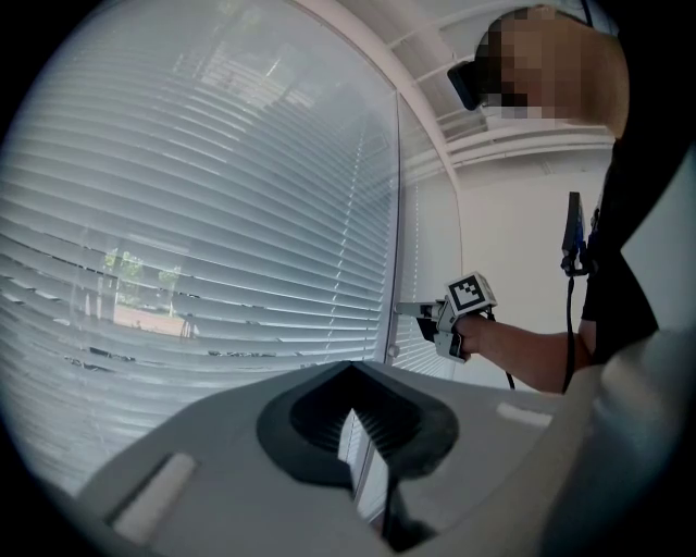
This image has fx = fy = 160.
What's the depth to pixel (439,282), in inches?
Estimated at 30.8 inches.

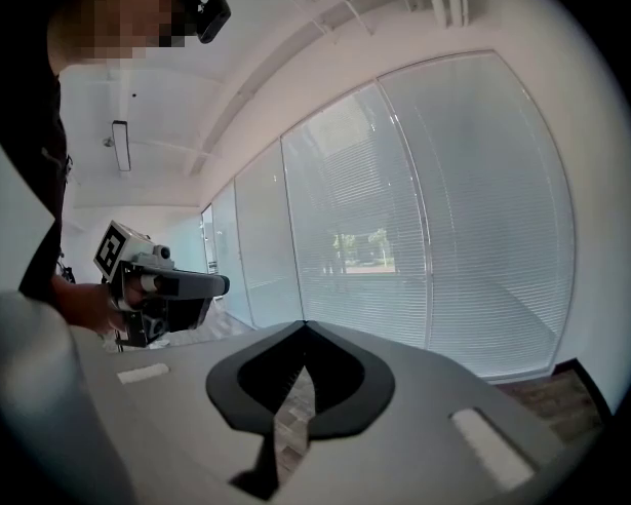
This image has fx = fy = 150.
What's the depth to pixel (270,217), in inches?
Estimated at 65.8 inches.

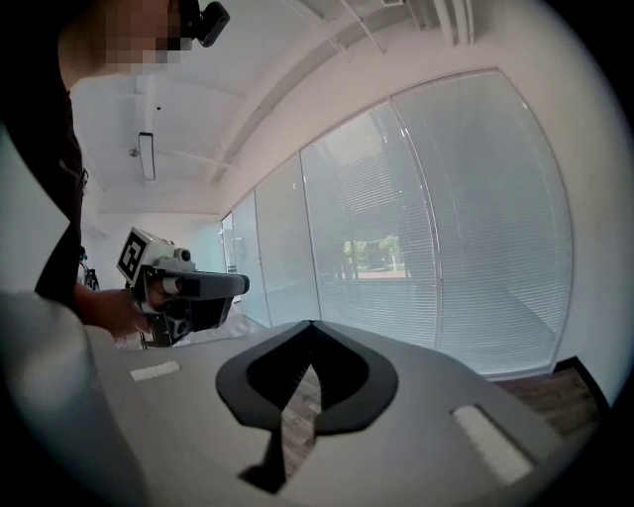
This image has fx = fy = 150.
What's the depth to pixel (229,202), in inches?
Estimated at 115.9 inches.

